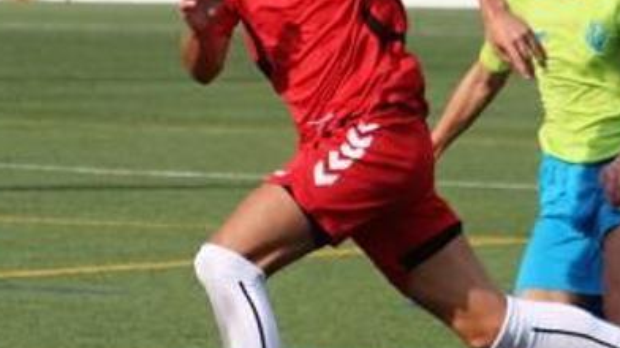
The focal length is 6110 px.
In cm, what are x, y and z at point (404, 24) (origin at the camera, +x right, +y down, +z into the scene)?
(25, -39, 1604)

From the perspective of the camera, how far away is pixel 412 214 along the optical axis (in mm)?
16051

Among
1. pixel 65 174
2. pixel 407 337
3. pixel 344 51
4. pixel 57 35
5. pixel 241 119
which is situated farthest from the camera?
pixel 57 35

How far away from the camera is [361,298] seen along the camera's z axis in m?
26.3

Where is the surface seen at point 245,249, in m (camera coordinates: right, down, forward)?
(-0.16, 0.19, 15.73)

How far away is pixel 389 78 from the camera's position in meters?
15.9

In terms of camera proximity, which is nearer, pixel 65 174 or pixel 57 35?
pixel 65 174

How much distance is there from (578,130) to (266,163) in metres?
21.9

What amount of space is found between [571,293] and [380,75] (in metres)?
1.45

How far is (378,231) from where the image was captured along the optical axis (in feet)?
52.7

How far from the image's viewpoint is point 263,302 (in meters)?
15.6

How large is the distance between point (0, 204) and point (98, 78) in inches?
852

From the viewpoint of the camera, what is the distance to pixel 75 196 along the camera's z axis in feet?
112

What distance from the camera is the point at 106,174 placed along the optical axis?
121 ft

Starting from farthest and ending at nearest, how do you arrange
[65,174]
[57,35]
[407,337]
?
[57,35] > [65,174] > [407,337]

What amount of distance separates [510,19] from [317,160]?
765 millimetres

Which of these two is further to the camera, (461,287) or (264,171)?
(264,171)

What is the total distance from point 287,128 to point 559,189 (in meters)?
27.4

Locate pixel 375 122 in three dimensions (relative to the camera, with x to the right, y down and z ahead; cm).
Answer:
(17, -13, 1586)

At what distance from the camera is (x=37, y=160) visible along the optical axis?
3882 cm

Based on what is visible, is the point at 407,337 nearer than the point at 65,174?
Yes

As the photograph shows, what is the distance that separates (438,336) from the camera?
79.3 ft

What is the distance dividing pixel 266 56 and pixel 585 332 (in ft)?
3.69
